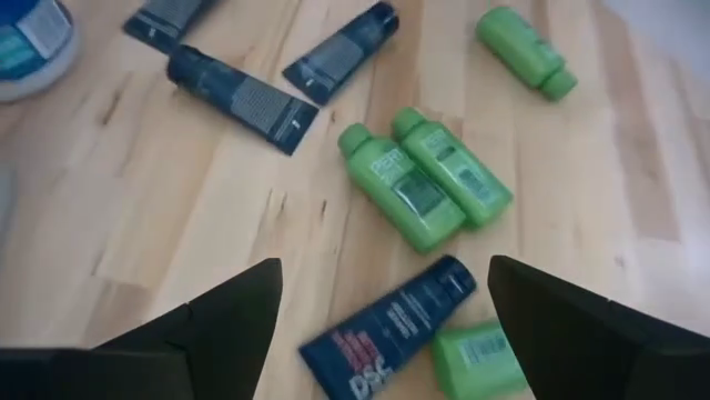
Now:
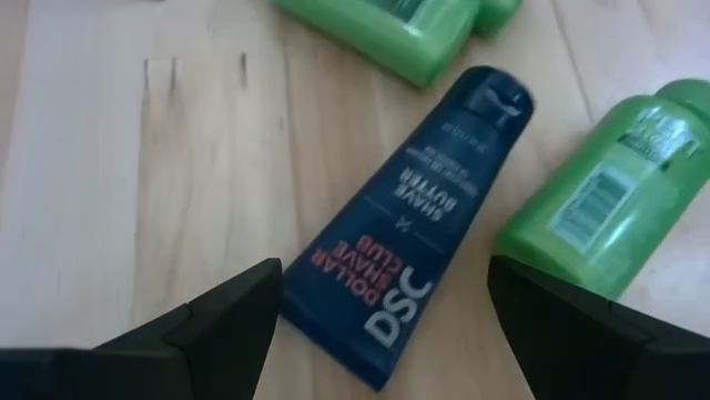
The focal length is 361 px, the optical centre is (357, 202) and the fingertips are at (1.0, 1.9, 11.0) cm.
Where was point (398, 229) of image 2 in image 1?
[383, 334]
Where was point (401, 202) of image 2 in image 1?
[389, 320]
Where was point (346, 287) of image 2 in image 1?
[345, 356]
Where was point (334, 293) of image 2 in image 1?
[338, 358]
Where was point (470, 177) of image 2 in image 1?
[430, 320]
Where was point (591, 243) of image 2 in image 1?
[473, 362]
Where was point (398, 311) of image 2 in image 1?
[369, 378]
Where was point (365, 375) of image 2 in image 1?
out of view
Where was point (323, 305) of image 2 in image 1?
[330, 363]
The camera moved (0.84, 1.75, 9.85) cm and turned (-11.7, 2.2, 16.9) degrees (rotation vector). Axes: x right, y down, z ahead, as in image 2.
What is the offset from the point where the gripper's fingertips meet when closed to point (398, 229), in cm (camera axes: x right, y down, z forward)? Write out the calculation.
Same point in image 1: (383, 334)
Lens distortion: small
Corrected for the turn = (383, 334) rotated by (11.7, -2.2, -16.9) degrees = (393, 246)
Disparity in y = 246 − 229 = 17 px
Pixels from centre = 246 − 202 = 44 px
Depth = (focal length × move down − pixels from centre × move ahead) ÷ disparity = (361 × 1.75 − 44 × 9.85) ÷ 17 = (631.75 − 433.4) ÷ 17 = 198.35 ÷ 17 = 11.7 cm
Right of the camera = (x − centre x) × depth ÷ focal length = (398 − 357) × 11.7 ÷ 361 = 1.3 cm
Down from the camera = (y − centre y) × depth ÷ focal length = (229 − 202) × 11.7 ÷ 361 = 0.9 cm
From the fingertips = (right, down, depth) − fingertips = (1.3, 0.9, 11.7) − (1.0, 1.9, 11.0) = (0.3, -1.0, 0.7) cm
Would the fingertips close on that exact spot? maybe
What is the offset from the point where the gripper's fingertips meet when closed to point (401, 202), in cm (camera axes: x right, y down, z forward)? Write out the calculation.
Same point in image 1: (389, 320)
Lens distortion: small
Corrected for the turn = (389, 320) rotated by (11.7, -2.2, -16.9) degrees = (395, 232)
Disparity in y = 232 − 202 = 30 px
Pixels from centre = 232 − 202 = 30 px
Depth = (focal length × move down − pixels from centre × move ahead) ÷ disparity = (361 × 1.75 − 30 × 9.85) ÷ 30 = (631.75 − 295.5) ÷ 30 = 336.25 ÷ 30 = 11.2 cm
Right of the camera = (x − centre x) × depth ÷ focal length = (401 − 357) × 11.2 ÷ 361 = 1.4 cm
Down from the camera = (y − centre y) × depth ÷ focal length = (202 − 202) × 11.2 ÷ 361 = 0.0 cm
From the fingertips = (right, down, depth) − fingertips = (1.4, 0.0, 11.2) − (1.0, 1.9, 11.0) = (0.4, -1.9, 0.2) cm
Would the fingertips close on that exact spot? maybe
